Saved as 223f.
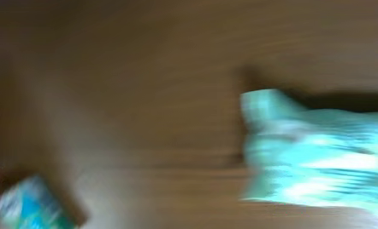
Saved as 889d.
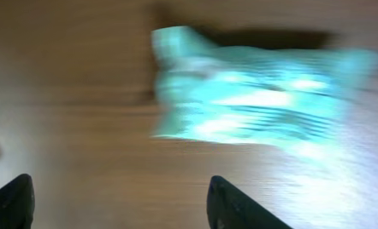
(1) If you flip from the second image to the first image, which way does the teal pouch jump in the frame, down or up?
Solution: down
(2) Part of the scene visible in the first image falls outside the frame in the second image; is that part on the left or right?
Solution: left
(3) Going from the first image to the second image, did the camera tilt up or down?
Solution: down
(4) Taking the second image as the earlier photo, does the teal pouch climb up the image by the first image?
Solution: no
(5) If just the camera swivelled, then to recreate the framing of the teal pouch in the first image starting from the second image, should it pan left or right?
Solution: left
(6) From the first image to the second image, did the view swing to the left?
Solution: no
